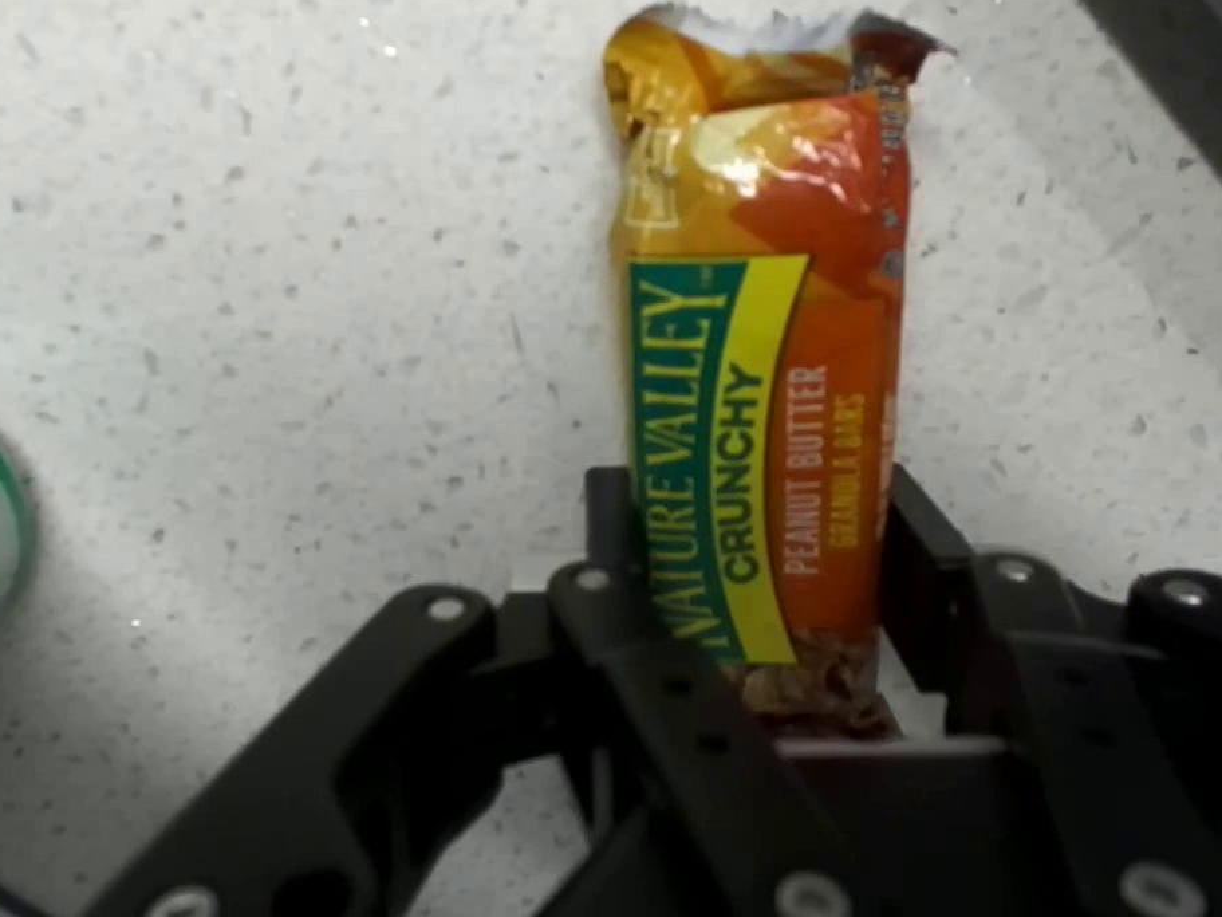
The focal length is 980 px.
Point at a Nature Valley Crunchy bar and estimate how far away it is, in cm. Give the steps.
Position in the image: (759, 117)
Edge pixels: (630, 361), (896, 379)
Apparent size = √((896 - 630)² + (379 - 361)²) = 267 px
Physical size ≈ 3.7 cm
Distance from the camera = focal length · physical size / apparent size = 980 · 3.7 / 267 = 13.6 cm
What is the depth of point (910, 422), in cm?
16.6
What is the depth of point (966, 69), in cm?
14.6
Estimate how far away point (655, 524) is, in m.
0.15
